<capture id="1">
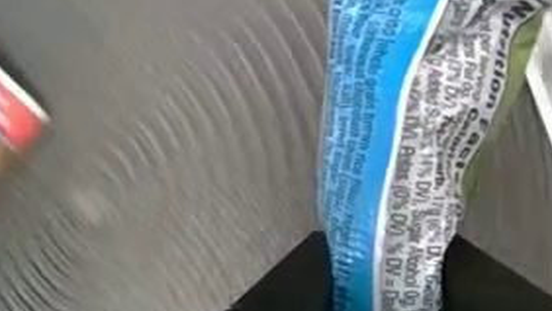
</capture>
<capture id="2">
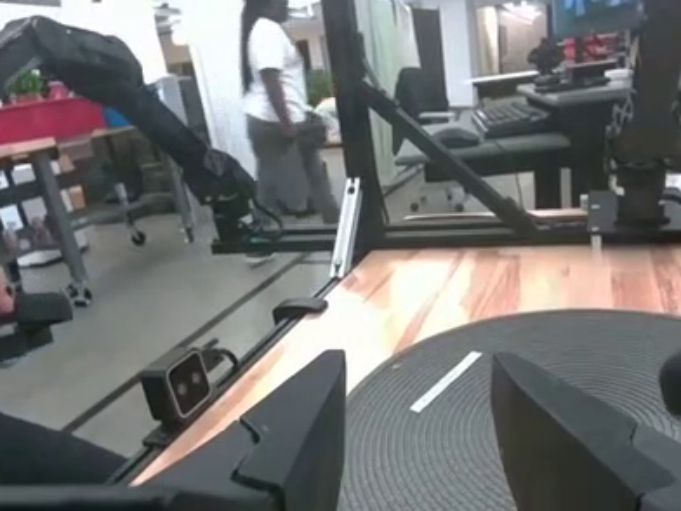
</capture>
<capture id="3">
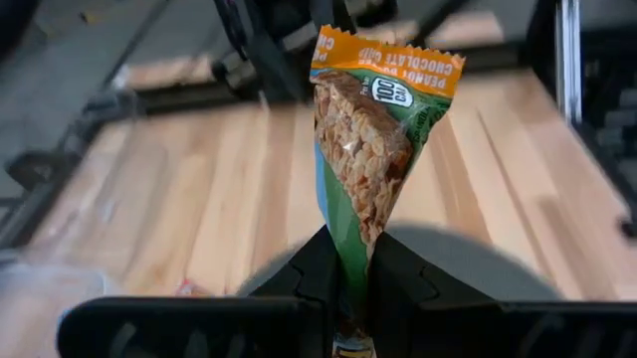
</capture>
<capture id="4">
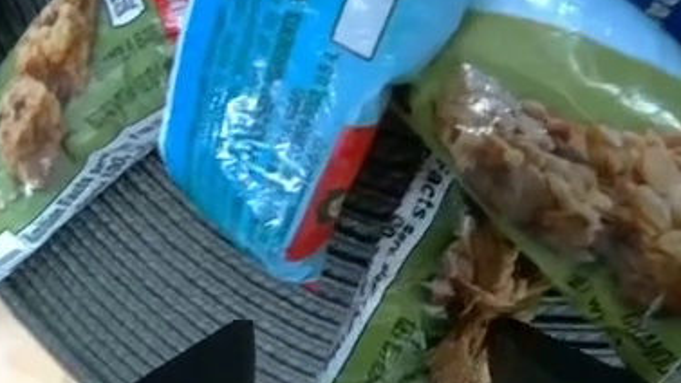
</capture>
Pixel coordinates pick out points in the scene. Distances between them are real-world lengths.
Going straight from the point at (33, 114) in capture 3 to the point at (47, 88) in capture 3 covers 34 cm.
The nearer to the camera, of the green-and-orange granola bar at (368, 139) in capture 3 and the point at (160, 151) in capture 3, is the green-and-orange granola bar at (368, 139) in capture 3.
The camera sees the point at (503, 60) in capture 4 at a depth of 8 cm.
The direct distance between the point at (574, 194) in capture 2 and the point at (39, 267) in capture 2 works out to 405 cm.
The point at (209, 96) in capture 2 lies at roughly 487 cm from the camera.
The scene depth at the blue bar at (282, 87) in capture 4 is 9 cm.
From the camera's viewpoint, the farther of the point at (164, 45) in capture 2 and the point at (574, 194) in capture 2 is the point at (164, 45) in capture 2.
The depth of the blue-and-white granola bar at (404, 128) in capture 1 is 9 cm.
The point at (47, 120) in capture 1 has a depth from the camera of 19 cm.
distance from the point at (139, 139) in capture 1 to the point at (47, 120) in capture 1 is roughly 3 cm
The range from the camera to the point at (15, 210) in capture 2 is 378 cm.
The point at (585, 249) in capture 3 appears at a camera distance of 31 cm.
